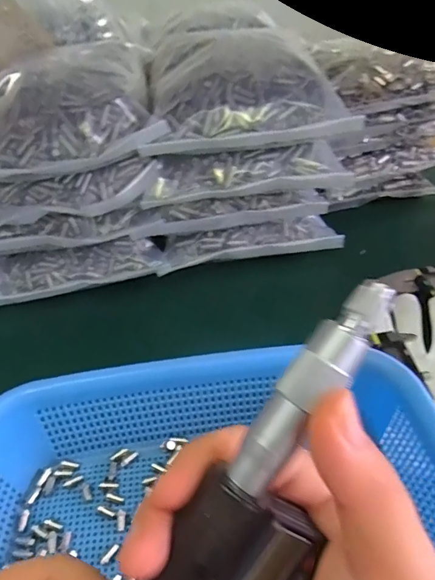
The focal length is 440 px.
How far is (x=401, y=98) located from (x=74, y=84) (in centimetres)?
31.6

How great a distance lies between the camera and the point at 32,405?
0.29m

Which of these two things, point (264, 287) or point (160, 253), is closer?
point (160, 253)

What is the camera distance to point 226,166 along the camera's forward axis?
40.7 cm

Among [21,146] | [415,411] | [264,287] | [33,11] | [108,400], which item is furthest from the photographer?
[264,287]

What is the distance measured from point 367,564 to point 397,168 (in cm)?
47.2

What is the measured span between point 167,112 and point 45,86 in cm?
11.2

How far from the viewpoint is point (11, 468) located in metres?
0.29

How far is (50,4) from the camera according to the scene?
43.7 cm

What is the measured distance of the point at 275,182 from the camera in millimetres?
403

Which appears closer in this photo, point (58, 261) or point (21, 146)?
point (21, 146)

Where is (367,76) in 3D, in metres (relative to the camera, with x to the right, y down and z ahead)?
(0.155, -0.220, 0.458)

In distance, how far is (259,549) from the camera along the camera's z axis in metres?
0.13

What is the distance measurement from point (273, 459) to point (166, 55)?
1.417ft

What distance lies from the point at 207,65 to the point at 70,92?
4.90 inches

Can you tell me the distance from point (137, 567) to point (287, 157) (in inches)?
14.06

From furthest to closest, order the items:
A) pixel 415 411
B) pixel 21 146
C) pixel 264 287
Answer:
pixel 264 287
pixel 21 146
pixel 415 411

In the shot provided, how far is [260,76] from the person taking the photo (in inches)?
15.51

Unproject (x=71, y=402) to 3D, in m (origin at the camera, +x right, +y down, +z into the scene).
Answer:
(-0.097, 0.075, 0.295)

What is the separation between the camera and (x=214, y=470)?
0.14m

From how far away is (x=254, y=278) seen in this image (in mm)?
577

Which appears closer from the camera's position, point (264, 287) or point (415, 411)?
point (415, 411)

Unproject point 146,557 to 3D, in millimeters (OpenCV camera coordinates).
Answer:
(-20, 76, 125)
